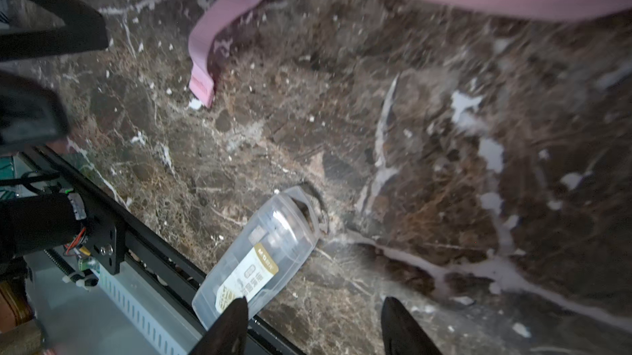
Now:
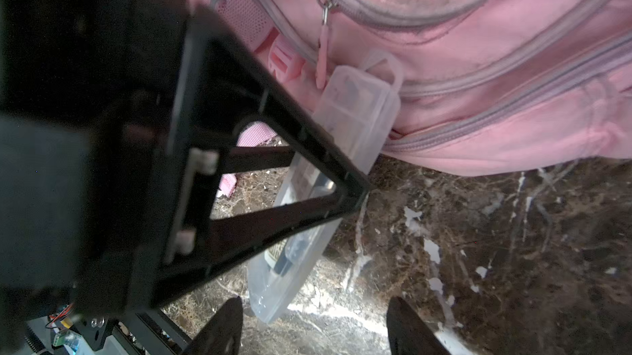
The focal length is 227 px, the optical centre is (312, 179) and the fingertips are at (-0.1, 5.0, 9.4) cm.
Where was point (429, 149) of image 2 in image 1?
out of view
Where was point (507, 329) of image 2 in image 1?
[598, 258]
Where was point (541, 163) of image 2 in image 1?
out of view
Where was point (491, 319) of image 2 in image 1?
[573, 244]
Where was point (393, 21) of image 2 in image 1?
out of view
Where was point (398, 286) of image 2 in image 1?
[434, 205]
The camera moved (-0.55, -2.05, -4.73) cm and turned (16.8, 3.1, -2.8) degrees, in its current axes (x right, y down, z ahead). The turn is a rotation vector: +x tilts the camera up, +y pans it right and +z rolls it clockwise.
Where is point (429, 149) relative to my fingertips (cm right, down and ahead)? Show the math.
Match in image 1: out of view, so can't triangulate
Depth by eye ≈ 12.1 cm
Right of the camera = (x - centre x) * depth / focal length = (429 - 312) * 12.1 / 227 = 6.2 cm
Down from the camera = (y - centre y) * depth / focal length = (149 - 179) * 12.1 / 227 = -1.6 cm
Offset = (right, down, depth) - fingertips = (6.2, -1.6, 12.1) - (-0.1, 5.0, 9.4) = (6.3, -6.6, 2.7) cm
Between the fingers? no
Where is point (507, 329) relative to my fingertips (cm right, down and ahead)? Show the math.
Match in image 1: (598, 258)
Lens distortion: small
Without the rotation = (598, 258) rotated by (-16.8, -3.1, 2.8) degrees = (606, 351)
Shift in x = 606 - 507 = 99 px
Pixels from centre = 606 - 312 = 294 px
Depth = (focal length * move right - pixels from centre * move ahead) / shift = (227 * (-0.55) - 294 * (-4.73)) / 99 = (-124.85 - (-1390.62)) / 99 = 1265.77 / 99 = 12.8 cm
Right of the camera ≈ 11.1 cm
Down from the camera ≈ 8.0 cm
Offset = (right, down, depth) - fingertips = (11.1, 8.0, 12.8) - (-0.1, 5.0, 9.4) = (11.2, 3.0, 3.4) cm
Between the fingers? no
